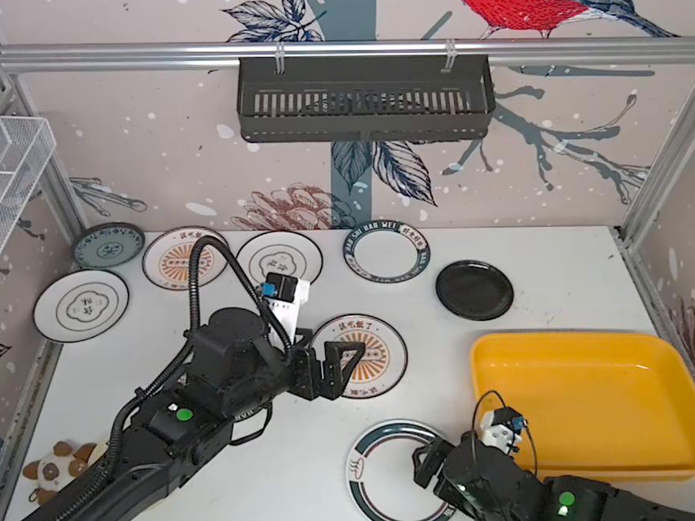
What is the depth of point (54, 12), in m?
0.902
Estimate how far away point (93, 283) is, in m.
1.144
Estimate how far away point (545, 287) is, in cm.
114.3
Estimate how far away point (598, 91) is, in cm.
102.6
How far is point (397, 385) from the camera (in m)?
0.979
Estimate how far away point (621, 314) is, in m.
1.097
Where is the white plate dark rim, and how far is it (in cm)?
(81, 304), 111.2 cm
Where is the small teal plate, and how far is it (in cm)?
(106, 244), 121.4 cm
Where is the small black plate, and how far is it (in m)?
(474, 290), 1.124 m
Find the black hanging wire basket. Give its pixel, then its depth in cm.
(329, 98), 107.3 cm
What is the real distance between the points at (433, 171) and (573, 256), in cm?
33.9
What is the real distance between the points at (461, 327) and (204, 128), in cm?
60.9
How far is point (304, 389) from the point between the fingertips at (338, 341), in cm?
10.7
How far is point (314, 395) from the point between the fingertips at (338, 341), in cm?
11.3
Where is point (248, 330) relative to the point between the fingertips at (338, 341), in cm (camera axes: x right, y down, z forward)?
-9.5, -2.8, -17.2
